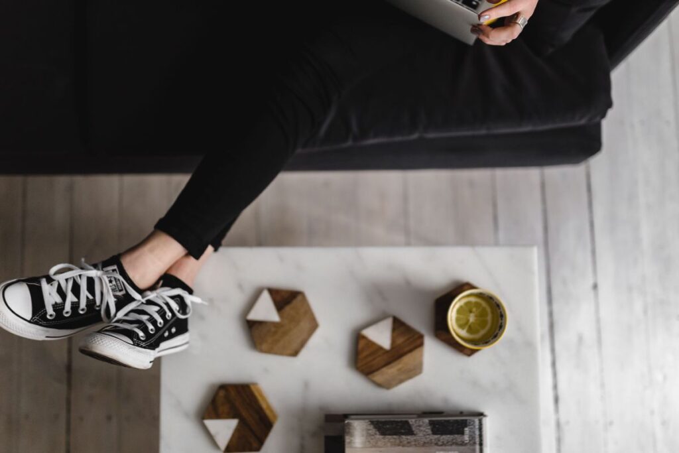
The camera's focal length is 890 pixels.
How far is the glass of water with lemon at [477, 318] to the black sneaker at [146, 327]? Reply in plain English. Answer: That's roughly 0.48 metres.
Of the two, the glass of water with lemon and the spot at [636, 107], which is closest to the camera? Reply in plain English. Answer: The glass of water with lemon is closer.
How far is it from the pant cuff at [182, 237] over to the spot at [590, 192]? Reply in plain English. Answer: The distance is about 0.84 metres.
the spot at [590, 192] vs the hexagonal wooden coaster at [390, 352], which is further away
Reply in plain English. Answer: Probably the spot at [590, 192].
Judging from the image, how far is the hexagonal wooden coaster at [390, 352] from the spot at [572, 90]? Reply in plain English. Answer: It's about 0.50 metres.
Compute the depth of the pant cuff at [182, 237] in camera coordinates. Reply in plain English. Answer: Looks like 1.23 metres.
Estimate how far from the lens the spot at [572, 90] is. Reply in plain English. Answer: Close to 1.40 metres.
